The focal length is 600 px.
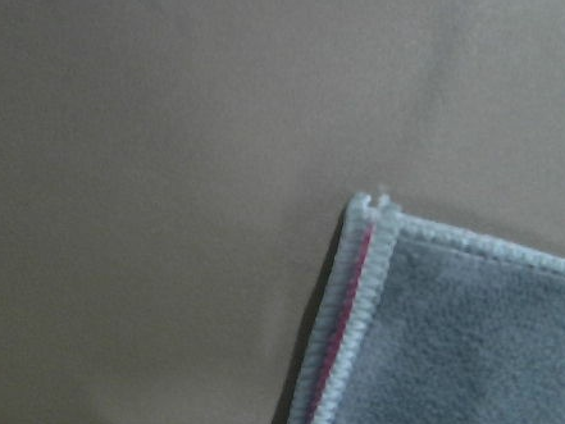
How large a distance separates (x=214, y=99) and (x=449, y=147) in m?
0.07

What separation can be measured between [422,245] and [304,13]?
0.236 feet

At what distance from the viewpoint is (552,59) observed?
17.6 centimetres

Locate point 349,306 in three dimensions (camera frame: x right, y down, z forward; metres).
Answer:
(0.018, 0.026, 0.162)

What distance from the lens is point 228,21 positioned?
16.0cm

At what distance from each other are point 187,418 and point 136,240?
0.05 metres

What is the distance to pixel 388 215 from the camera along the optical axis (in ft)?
0.54

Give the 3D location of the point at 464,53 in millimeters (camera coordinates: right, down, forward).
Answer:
(53, -46, 171)

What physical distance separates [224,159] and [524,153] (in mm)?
88

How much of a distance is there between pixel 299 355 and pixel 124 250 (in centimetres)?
5.4

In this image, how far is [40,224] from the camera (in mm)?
153

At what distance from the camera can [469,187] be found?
0.561 ft

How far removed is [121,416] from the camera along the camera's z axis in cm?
15.6

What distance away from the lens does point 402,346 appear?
0.17m

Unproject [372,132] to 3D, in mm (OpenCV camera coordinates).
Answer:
(25, -22, 167)

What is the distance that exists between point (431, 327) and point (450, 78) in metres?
0.07

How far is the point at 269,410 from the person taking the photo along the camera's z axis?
16.2 centimetres

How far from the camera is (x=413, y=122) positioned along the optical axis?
16.9 cm
